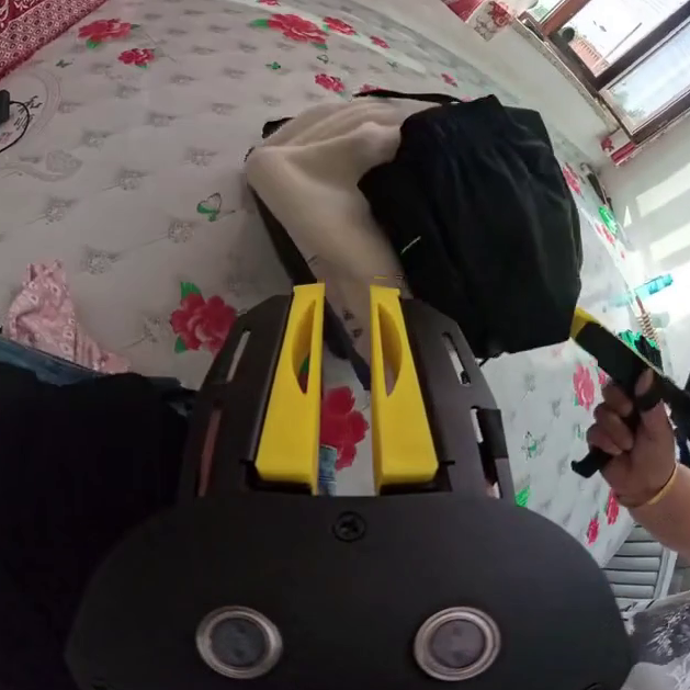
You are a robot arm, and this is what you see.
camera depth of the spot at pixel (509, 431) (cm): 47.0
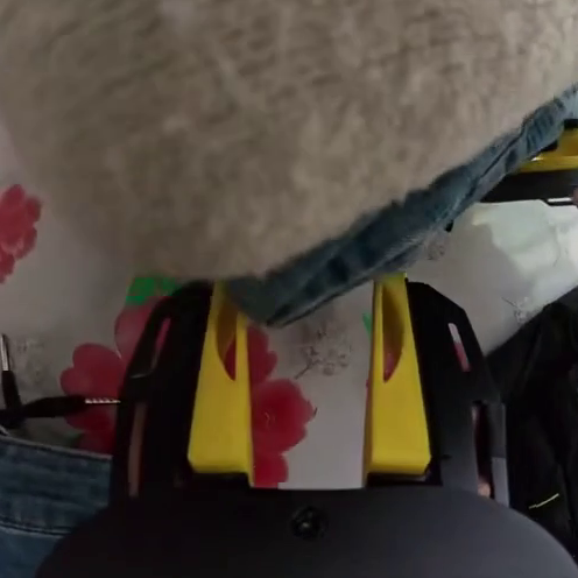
camera depth of the spot at pixel (563, 367) (cm): 25.7
